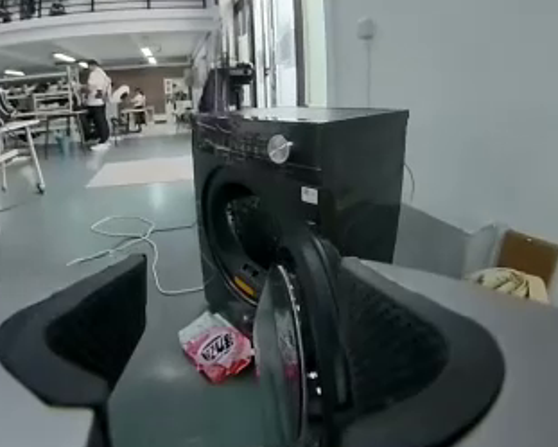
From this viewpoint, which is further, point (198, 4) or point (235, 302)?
point (198, 4)

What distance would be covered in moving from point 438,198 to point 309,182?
80.3 cm

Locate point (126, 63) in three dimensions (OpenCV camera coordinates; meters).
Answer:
(-4.275, -4.244, 5.858)

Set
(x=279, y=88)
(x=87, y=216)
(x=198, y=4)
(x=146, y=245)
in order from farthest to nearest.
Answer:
(x=198, y=4) → (x=279, y=88) → (x=87, y=216) → (x=146, y=245)

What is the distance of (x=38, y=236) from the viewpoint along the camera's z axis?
1.563 meters

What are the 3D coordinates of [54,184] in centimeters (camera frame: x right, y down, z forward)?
(-252.2, -27.1, 247.8)

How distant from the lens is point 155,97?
21.425 ft

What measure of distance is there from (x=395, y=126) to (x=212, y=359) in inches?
38.08

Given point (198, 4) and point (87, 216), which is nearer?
point (87, 216)

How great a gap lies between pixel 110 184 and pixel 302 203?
2.750 m

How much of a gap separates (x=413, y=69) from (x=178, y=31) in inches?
226.54

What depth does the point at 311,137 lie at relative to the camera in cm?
53.7

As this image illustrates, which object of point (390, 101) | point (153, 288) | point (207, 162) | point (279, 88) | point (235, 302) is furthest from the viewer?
point (279, 88)

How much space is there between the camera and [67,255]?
143.3cm

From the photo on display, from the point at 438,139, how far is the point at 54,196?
3.109m

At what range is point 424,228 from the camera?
93.5 cm

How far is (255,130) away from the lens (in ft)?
2.095

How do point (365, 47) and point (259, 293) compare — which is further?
point (365, 47)

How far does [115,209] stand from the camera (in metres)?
2.078

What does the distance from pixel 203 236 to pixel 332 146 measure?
69.3 cm

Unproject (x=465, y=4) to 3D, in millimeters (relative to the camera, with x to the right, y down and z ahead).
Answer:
(711, -691, 670)

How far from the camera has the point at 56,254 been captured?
1.426m

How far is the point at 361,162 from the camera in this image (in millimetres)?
657
